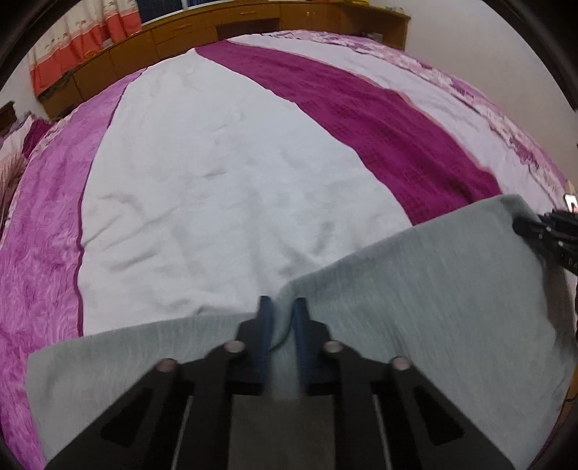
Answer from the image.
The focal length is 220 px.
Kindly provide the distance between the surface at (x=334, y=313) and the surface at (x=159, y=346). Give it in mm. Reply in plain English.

Best guess: 107 millimeters.

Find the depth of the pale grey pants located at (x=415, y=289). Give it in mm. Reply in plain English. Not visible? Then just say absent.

Its depth is about 114 millimeters.

